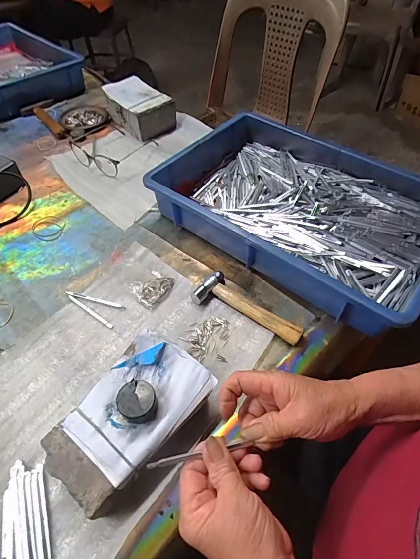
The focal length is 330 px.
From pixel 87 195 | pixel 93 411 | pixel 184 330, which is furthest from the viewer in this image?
pixel 87 195

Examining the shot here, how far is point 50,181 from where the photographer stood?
0.64 m

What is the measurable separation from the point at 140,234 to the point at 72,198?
0.16 m

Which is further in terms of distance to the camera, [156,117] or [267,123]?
[156,117]

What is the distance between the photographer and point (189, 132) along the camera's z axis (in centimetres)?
72.8

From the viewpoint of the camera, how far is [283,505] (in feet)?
1.37

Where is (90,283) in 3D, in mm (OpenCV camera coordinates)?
(-177, 6, 495)

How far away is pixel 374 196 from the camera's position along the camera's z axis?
0.53 meters

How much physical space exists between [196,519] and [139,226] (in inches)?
16.90

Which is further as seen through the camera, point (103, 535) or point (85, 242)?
point (85, 242)

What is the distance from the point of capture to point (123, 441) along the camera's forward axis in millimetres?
326

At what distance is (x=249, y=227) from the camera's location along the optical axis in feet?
1.72

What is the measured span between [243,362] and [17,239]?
0.42 m

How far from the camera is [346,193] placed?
54.6 centimetres

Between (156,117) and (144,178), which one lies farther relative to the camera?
(156,117)

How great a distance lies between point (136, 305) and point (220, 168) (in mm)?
322

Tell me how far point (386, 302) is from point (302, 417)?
0.779ft

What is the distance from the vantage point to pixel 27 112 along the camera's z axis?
77.7 centimetres

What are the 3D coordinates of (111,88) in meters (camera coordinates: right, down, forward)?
(-0.208, -0.403, 0.702)

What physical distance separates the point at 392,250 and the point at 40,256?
0.53 meters

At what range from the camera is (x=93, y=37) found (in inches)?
69.49

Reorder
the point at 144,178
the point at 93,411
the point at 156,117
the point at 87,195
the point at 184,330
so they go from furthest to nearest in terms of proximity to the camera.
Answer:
the point at 156,117
the point at 87,195
the point at 144,178
the point at 184,330
the point at 93,411

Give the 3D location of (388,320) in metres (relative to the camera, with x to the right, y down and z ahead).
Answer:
(0.198, 0.045, 0.370)
